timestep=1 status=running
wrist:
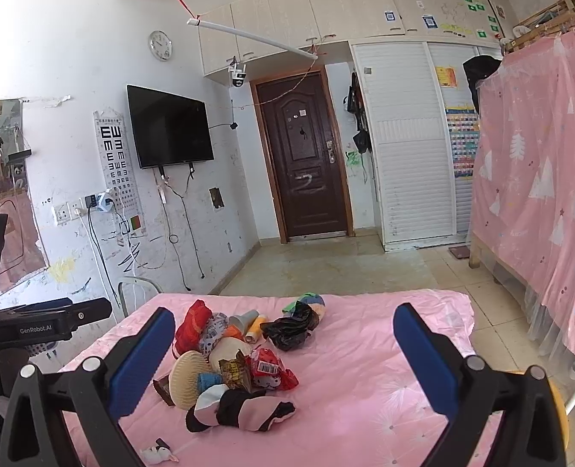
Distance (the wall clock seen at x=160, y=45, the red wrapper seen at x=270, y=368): 7.5 feet.
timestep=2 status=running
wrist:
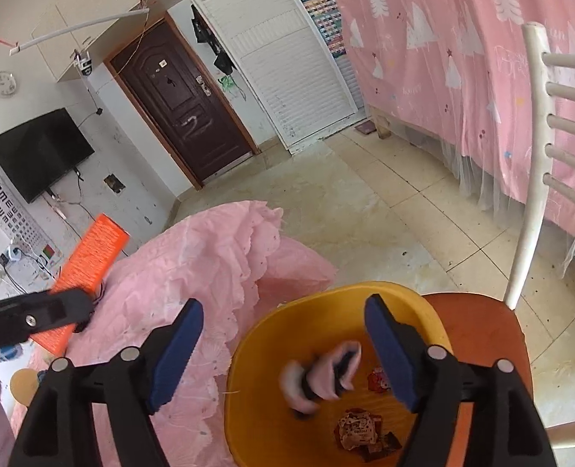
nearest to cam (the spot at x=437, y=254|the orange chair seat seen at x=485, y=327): The orange chair seat seen at x=485, y=327.
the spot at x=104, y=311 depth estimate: 0.9 feet.
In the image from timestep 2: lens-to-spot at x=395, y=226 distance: 3.9 feet.
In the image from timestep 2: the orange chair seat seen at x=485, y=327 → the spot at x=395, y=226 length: 2.9 feet.
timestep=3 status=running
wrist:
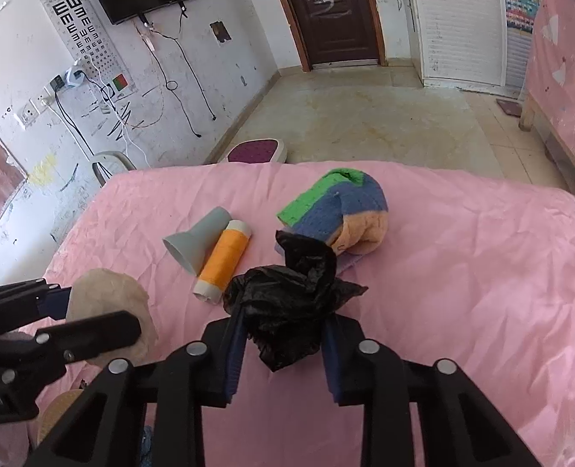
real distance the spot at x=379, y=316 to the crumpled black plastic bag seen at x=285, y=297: 0.2 feet.
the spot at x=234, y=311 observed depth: 0.3 feet.
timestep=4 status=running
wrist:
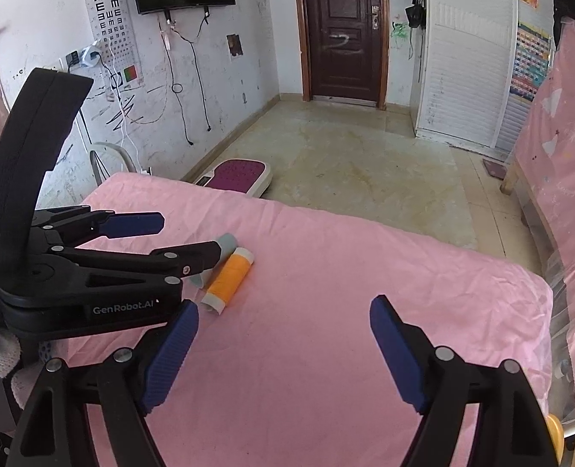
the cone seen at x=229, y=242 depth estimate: 0.7 feet.
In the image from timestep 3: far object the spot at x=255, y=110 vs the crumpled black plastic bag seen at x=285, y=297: The spot at x=255, y=110.
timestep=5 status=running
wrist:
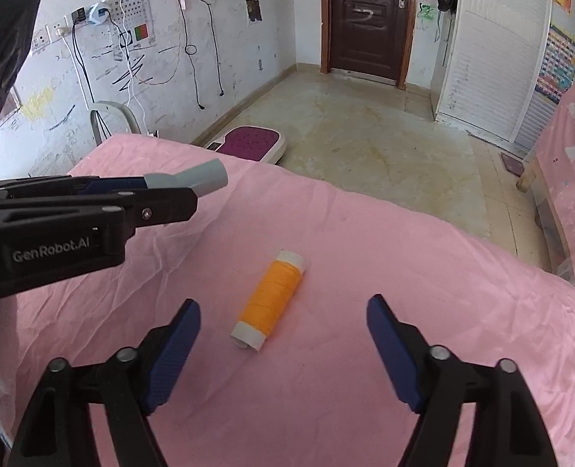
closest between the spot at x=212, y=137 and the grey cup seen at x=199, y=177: The grey cup seen at x=199, y=177.
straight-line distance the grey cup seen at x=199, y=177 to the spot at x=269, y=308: 0.3 feet.
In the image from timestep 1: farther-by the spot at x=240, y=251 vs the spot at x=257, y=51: 2.2 feet.
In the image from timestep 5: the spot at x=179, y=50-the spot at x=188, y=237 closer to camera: The spot at x=188, y=237.
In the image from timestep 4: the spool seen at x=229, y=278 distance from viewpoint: 0.6 feet.
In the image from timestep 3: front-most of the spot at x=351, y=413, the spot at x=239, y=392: The spot at x=351, y=413.
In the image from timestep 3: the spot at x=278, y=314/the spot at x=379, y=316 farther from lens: The spot at x=379, y=316.
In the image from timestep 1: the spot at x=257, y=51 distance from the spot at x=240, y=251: 6.7 feet.
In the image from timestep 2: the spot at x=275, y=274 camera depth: 1.2 feet.
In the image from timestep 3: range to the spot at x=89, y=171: 2.8 feet.
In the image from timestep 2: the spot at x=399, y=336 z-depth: 0.3 feet.
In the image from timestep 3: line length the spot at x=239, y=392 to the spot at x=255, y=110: 7.6 feet.
